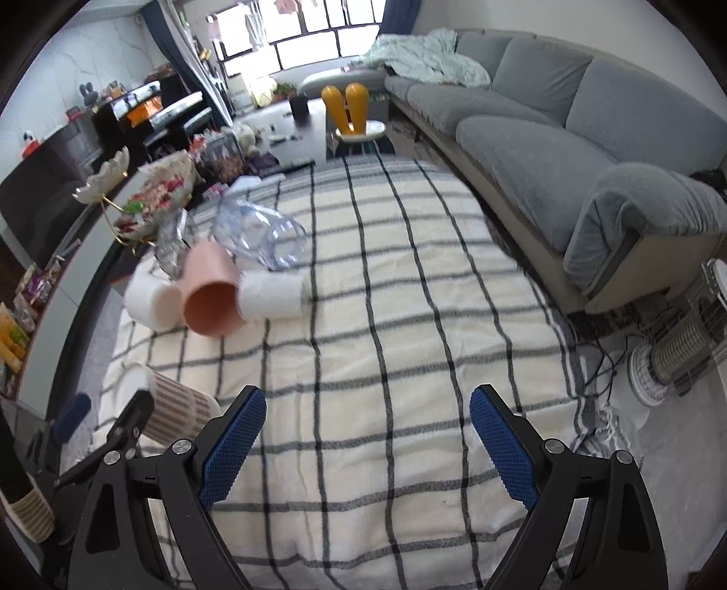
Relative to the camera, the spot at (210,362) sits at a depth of 0.262 m.
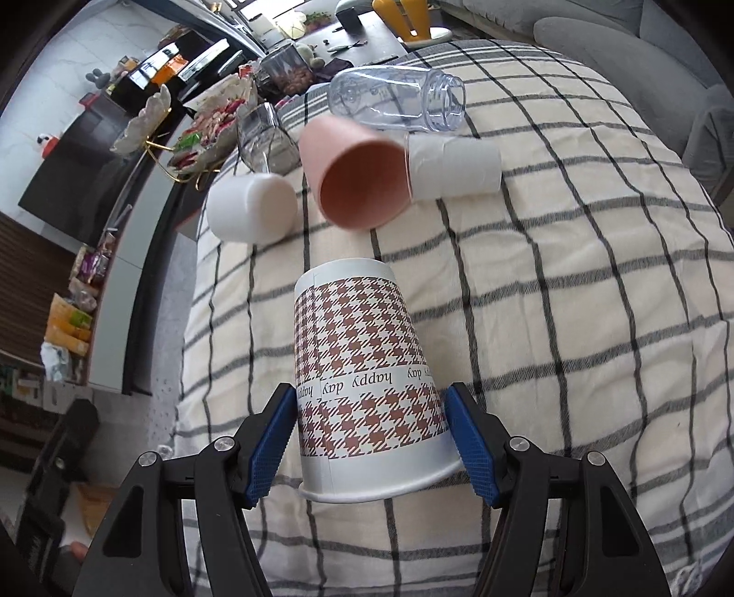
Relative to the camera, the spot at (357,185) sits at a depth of 0.196 m.
